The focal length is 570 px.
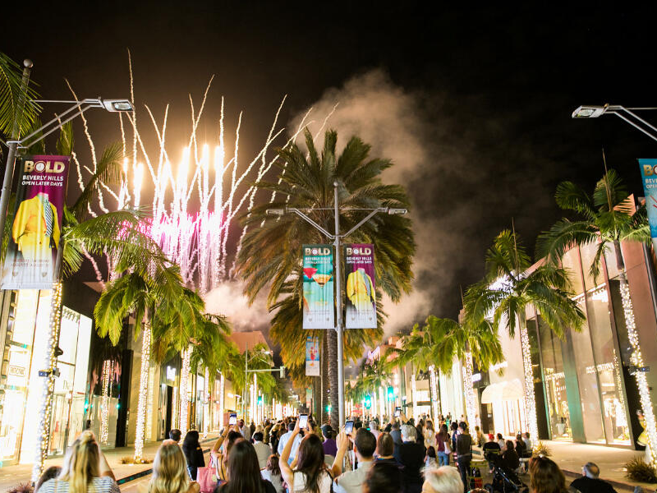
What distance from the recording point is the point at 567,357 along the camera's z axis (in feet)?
110

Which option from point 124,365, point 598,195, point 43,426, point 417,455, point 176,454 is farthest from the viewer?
point 124,365

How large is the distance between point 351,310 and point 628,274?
570 inches

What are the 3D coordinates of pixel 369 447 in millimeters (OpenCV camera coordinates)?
(431, 2128, 6048)

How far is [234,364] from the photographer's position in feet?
216

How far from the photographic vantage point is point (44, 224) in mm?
11140

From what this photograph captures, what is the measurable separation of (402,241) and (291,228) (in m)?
4.69

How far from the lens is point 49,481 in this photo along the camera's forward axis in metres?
4.93

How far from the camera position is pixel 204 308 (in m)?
30.3

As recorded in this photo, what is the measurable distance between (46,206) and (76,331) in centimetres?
2161

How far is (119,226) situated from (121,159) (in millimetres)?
2918

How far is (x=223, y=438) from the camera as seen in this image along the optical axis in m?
10.7

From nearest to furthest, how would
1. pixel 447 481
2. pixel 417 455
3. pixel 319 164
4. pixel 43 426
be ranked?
pixel 447 481 < pixel 417 455 < pixel 43 426 < pixel 319 164

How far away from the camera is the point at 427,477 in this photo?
13.5 ft

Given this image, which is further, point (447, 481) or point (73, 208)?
point (73, 208)

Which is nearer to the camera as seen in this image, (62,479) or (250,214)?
(62,479)

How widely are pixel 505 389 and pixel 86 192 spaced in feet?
83.0

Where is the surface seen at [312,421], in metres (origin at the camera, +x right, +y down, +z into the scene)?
(-0.50, 5.51, 17.92)

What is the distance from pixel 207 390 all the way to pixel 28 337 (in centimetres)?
2072

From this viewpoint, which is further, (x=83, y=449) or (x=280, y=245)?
(x=280, y=245)

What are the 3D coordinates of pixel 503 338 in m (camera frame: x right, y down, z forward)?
(13.79, 7.30, 45.14)

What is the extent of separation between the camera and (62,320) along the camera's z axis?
28383mm

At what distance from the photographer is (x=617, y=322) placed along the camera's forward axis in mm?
27510
